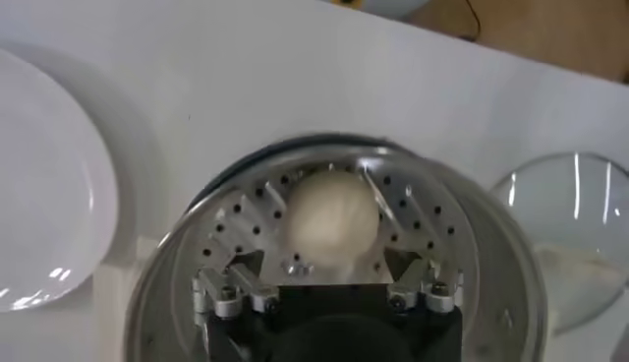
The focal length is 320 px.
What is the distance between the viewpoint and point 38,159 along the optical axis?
0.376 meters

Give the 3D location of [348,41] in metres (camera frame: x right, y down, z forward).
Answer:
(0.037, -0.170, 0.380)

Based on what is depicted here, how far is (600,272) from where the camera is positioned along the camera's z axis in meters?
0.482

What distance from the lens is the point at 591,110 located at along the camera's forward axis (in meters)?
0.423

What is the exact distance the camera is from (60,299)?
42.8cm

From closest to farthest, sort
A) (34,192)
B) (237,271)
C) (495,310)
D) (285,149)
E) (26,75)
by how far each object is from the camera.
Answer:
(237,271), (285,149), (495,310), (26,75), (34,192)

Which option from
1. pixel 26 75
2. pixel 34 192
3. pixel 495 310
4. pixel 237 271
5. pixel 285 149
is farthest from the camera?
pixel 34 192

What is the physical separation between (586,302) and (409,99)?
426mm

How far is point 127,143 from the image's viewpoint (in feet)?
1.271

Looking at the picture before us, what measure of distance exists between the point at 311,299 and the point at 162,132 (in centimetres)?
32.1

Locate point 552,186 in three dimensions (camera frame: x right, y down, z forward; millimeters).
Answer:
(330, 0, 448)

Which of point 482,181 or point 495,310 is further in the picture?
point 482,181

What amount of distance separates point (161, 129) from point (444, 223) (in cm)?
33.2

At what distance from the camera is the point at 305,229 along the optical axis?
0.766ft

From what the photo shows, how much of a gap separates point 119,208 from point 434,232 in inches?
14.70

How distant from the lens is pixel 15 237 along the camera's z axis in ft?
1.301

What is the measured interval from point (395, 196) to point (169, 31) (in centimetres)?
30.7

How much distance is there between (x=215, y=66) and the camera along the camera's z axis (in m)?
0.375

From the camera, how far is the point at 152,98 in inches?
14.86

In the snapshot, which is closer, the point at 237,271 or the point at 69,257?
the point at 237,271

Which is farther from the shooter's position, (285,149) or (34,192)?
(34,192)

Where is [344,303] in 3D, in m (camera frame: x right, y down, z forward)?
(0.013, 0.054, 0.149)

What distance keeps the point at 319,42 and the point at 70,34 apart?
27.6cm
